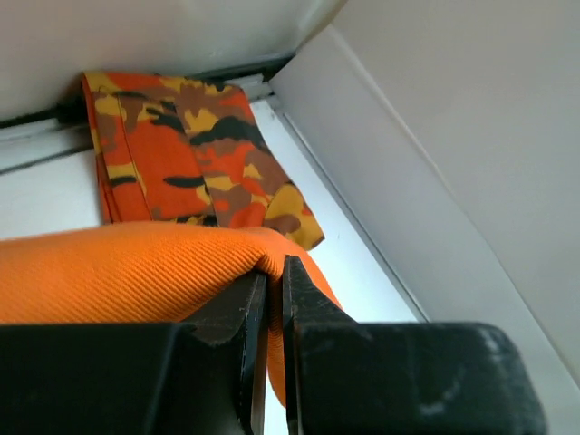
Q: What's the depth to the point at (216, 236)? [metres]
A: 0.123
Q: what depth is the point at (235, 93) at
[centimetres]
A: 51.6
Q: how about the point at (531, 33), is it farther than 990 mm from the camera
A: No
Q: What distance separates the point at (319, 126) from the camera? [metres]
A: 0.689
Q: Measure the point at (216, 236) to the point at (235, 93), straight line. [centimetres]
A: 44.2
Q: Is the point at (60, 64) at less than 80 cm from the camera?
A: Yes
